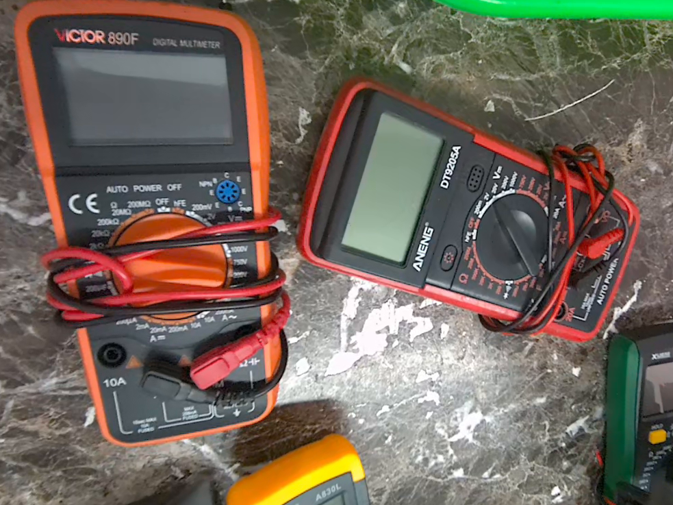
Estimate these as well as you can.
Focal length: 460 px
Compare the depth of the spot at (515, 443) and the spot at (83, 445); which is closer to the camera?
the spot at (83, 445)
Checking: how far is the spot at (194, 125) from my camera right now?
192 millimeters
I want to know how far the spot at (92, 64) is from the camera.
183 millimeters
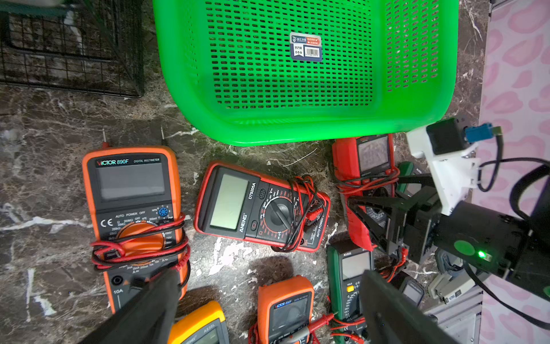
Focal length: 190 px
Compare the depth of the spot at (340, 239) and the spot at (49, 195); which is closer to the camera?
the spot at (49, 195)
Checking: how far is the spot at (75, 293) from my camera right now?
217 millimeters
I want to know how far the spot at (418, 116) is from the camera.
265 millimeters
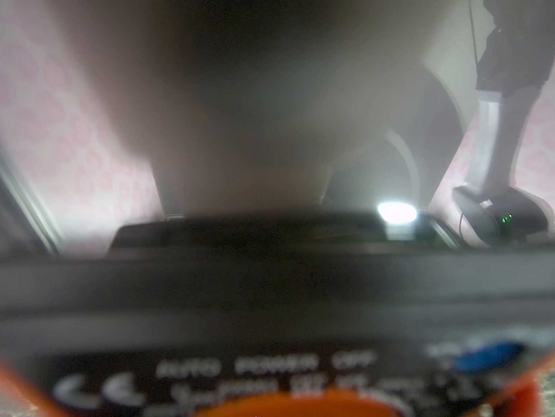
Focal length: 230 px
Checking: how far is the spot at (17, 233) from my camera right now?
76 millimeters
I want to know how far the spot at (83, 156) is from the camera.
67 millimeters
